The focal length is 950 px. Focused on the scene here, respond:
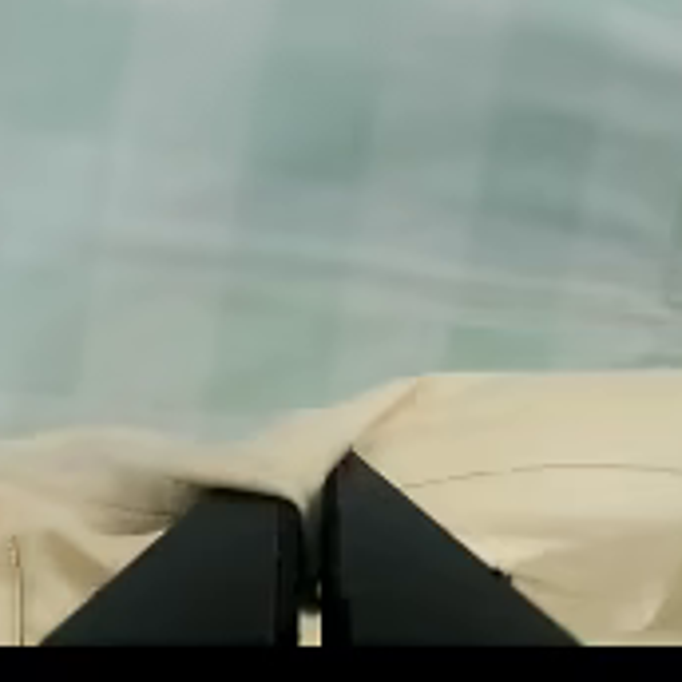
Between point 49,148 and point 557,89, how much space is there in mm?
165

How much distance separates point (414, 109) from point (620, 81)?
76 mm

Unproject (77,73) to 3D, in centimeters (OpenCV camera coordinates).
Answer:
(-7.6, -7.8, 27.4)

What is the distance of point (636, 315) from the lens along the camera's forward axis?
1.116 feet

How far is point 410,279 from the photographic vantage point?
0.31m

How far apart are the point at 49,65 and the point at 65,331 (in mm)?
77

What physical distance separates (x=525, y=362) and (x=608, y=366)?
33 mm

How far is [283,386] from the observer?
30.6 centimetres

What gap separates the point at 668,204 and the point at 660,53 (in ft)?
0.17

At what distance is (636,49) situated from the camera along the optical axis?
1.068 feet

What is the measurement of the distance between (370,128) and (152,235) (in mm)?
77

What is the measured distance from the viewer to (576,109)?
1.057 feet

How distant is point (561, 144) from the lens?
1.057 ft

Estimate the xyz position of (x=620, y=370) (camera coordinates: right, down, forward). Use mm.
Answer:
(100, 11, 342)

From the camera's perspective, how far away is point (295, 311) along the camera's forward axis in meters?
0.30

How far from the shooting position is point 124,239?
28.3 cm

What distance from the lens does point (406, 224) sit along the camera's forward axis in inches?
12.19

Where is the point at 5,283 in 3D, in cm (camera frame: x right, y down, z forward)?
(-9.8, -1.7, 27.6)
